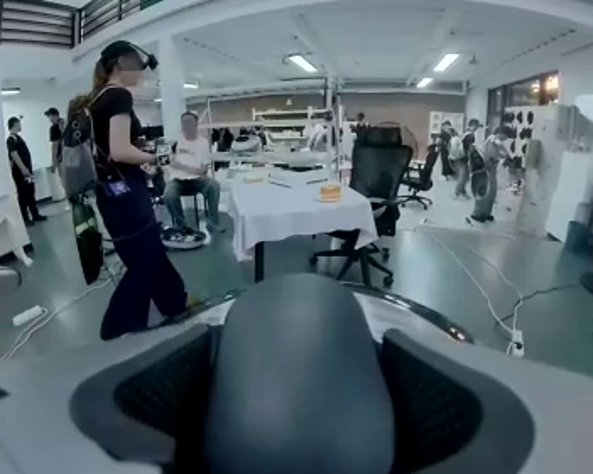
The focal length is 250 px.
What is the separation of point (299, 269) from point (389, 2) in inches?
103.48

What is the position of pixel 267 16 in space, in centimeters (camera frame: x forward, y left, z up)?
(212.9, 31.8, 236.2)

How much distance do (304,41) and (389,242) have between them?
3096mm

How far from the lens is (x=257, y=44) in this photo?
354.6 centimetres

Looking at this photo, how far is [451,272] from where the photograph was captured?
1876mm

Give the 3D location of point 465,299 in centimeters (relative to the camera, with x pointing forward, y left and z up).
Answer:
(156.2, -115.5, -45.5)

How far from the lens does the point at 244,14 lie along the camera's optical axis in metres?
2.056

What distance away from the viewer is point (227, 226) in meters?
2.853

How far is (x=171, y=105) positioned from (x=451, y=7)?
336.1 cm

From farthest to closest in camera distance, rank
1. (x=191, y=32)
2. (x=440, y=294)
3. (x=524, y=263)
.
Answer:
1. (x=191, y=32)
2. (x=524, y=263)
3. (x=440, y=294)

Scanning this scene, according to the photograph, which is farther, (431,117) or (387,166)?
(431,117)

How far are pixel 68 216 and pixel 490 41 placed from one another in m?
7.044

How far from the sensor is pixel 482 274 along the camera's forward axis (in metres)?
1.810

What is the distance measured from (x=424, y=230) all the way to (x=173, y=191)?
2790mm

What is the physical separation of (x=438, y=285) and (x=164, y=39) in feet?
12.990

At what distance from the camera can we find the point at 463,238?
245.2 centimetres

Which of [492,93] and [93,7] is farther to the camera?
[492,93]

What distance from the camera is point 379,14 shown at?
2.406 metres

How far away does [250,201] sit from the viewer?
123.3cm

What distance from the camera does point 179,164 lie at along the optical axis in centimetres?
253.3

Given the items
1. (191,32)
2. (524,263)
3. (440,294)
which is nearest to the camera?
(440,294)

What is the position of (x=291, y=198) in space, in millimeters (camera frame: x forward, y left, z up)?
(1267, 26, 195)
